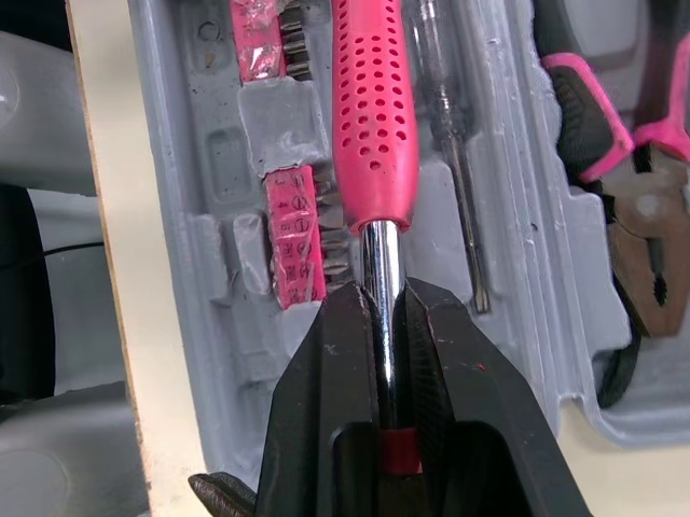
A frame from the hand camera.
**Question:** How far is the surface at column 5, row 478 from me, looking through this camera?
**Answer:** About 230 mm

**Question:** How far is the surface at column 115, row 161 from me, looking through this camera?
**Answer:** About 168 mm

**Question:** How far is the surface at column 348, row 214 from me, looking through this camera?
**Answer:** About 100 mm

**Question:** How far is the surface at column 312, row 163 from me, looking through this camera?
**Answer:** About 144 mm

